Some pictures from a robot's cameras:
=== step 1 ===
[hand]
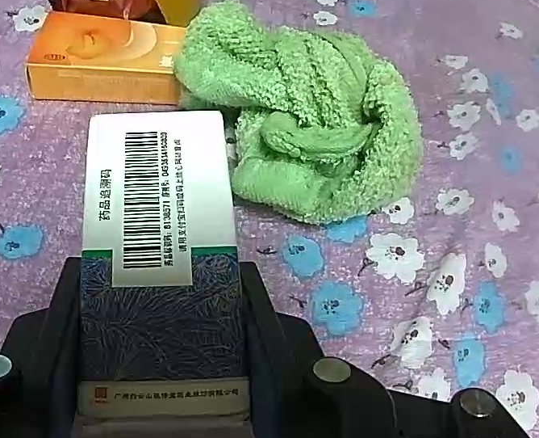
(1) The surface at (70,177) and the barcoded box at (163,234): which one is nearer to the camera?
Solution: barcoded box at (163,234)
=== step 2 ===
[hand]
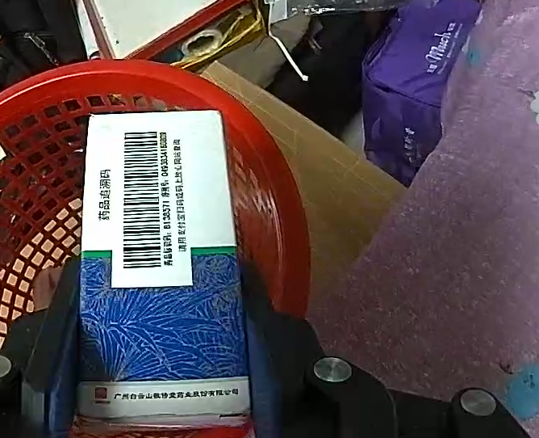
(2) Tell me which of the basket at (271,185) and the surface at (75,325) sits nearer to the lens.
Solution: surface at (75,325)
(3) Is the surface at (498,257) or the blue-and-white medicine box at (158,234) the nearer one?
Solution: blue-and-white medicine box at (158,234)
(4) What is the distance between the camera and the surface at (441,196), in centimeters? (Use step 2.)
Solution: 21.1
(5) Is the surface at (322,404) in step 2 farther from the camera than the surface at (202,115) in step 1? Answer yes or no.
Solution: no
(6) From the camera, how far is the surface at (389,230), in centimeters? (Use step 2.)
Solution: 21.0
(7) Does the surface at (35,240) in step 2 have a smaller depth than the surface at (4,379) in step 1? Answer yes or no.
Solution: no
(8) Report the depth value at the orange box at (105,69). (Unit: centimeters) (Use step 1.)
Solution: 21.0
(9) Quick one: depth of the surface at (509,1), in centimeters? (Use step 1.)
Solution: 43.2
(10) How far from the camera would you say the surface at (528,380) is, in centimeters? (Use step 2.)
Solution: 16.9
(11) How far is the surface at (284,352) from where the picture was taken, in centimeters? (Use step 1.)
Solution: 8.8
